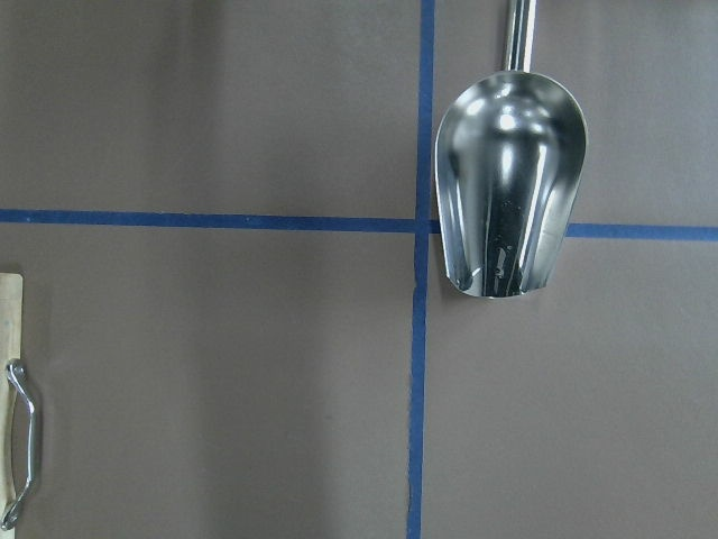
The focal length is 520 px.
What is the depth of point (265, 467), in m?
0.372
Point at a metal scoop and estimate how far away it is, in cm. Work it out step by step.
Location: (512, 134)
Opposite edges: (435, 148), (585, 148)
Apparent size = 585 - 435 = 150 px
True size ≈ 9.5 cm
Depth = focal length × true size / apparent size = 520 × 9.5 / 150 = 32.9 cm
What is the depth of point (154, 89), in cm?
38.0
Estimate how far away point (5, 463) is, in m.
0.367
